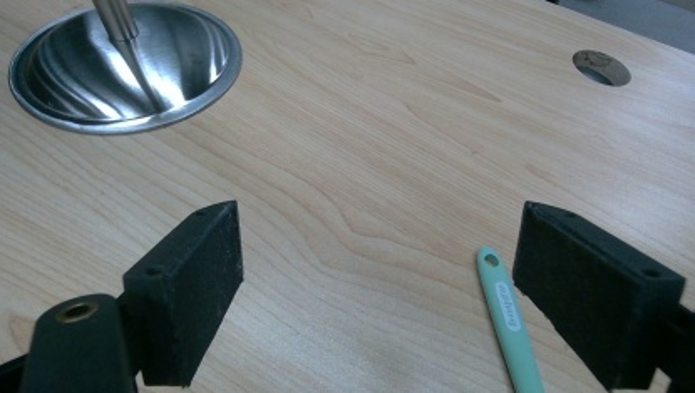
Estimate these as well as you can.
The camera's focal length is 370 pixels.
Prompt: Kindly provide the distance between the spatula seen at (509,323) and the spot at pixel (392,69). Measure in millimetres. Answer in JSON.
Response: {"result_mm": 198}

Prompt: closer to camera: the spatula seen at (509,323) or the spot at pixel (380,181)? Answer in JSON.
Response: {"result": "spatula seen at (509,323)"}

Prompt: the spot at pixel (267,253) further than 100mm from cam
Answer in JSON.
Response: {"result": true}

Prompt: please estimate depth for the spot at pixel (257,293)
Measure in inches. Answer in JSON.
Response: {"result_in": 6.8}

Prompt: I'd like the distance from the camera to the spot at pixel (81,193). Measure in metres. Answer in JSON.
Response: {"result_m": 0.193}

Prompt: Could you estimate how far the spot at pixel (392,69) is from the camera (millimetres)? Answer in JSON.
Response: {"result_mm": 281}

